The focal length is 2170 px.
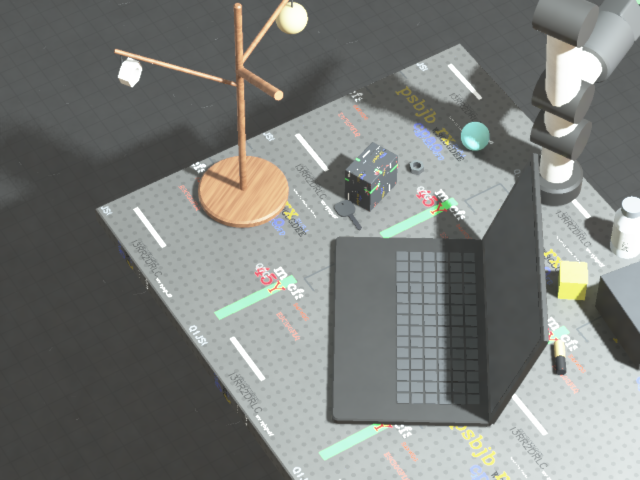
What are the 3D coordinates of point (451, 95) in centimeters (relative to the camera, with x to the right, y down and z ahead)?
(20.0, -22.0, 330.2)

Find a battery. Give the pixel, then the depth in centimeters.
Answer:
(560, 357), 297.2 centimeters

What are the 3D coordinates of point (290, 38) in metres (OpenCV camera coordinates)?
(-0.062, -0.424, 4.559)

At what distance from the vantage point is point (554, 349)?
298.7 centimetres

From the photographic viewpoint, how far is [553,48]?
2.901 meters

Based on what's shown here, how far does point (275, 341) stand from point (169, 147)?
1.418m

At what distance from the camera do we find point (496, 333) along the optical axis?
2952mm

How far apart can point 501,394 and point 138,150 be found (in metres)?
1.644

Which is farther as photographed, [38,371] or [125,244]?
[38,371]

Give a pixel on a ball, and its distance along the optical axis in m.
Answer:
(292, 18), 3.063 m

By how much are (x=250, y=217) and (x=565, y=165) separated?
46.0cm

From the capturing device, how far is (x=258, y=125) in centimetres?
440.2

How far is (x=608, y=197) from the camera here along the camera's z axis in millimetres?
4287

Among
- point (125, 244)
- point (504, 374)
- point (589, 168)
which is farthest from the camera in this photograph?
point (589, 168)

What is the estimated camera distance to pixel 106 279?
13.606 ft

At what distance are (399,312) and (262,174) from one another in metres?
0.319

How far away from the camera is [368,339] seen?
117.80 inches

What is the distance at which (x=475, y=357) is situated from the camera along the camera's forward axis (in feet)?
9.753

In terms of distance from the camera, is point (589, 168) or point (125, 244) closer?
point (125, 244)
